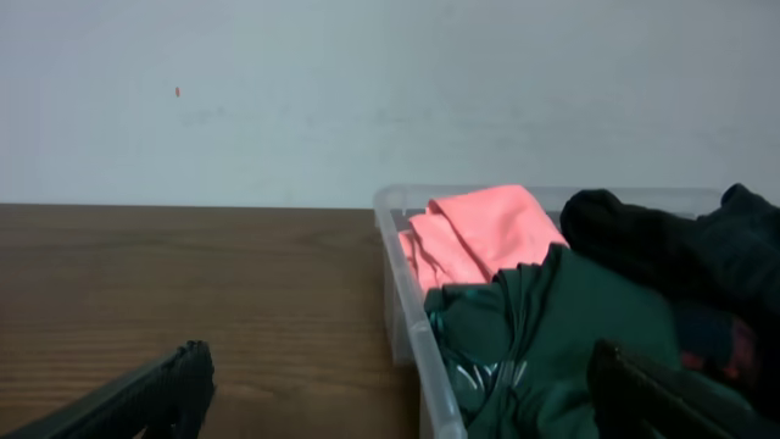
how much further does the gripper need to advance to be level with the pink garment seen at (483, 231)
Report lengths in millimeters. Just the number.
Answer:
202
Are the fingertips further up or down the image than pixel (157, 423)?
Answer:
Up
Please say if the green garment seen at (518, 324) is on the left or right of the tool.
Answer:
right
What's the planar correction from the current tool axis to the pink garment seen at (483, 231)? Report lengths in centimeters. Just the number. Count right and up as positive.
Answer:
7.0, -7.1
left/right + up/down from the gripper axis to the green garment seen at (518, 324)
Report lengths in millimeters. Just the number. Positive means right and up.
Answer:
70, -77
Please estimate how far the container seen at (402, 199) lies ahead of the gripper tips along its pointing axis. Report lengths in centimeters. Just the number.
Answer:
25.5
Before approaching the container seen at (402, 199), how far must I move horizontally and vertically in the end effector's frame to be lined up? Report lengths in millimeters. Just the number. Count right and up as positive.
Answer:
9, -67
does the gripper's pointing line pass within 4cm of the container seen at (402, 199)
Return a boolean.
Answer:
False
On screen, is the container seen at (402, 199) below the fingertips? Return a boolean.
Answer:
False
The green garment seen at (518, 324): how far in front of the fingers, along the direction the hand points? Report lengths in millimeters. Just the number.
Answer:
101
